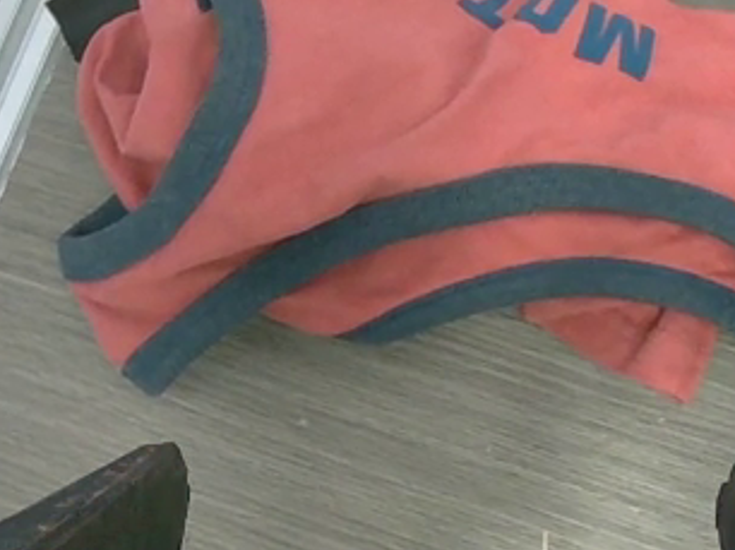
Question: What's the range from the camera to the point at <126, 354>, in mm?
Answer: I'd say 350 millimeters.

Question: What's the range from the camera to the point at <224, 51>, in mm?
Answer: I'd say 320 millimeters.

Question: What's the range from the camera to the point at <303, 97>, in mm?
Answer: I'd say 315 millimeters.

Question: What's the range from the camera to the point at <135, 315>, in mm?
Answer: I'd say 347 millimeters.

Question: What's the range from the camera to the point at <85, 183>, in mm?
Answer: I'd say 384 millimeters.

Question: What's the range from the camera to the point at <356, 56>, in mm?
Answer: I'd say 323 millimeters.

